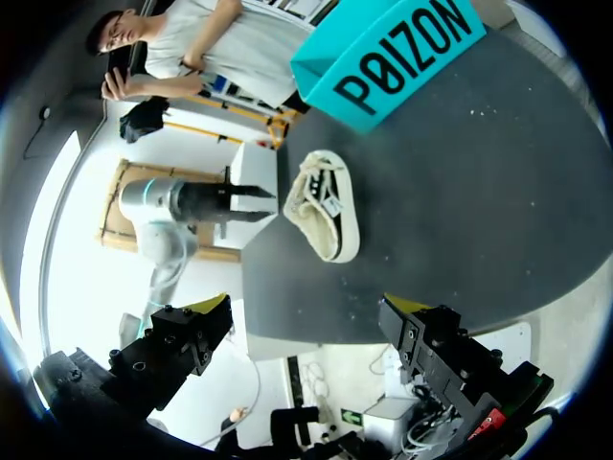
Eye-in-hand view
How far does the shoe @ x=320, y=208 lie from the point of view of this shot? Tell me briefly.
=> Depth: 344 mm.
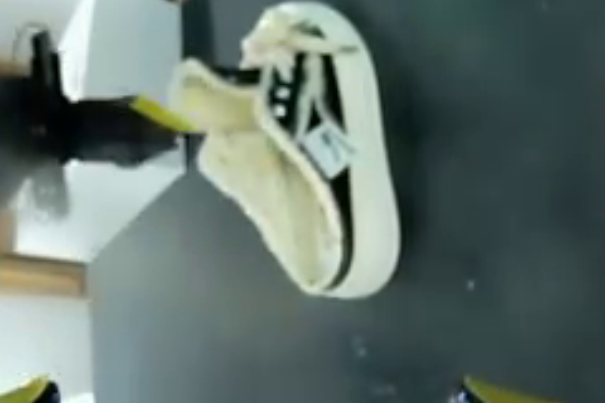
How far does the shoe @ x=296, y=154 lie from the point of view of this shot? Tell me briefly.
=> Depth: 344 mm.
